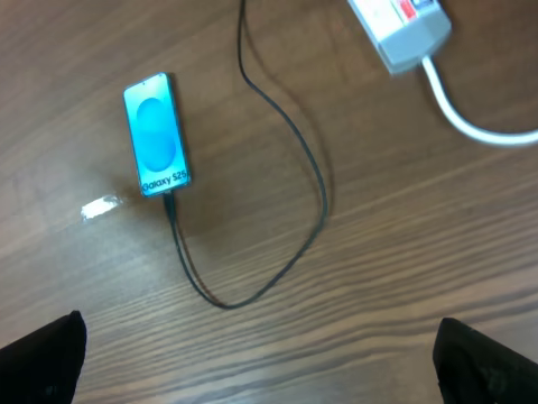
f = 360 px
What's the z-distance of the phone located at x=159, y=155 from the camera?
44.3 centimeters
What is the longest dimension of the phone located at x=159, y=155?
14.4 centimeters
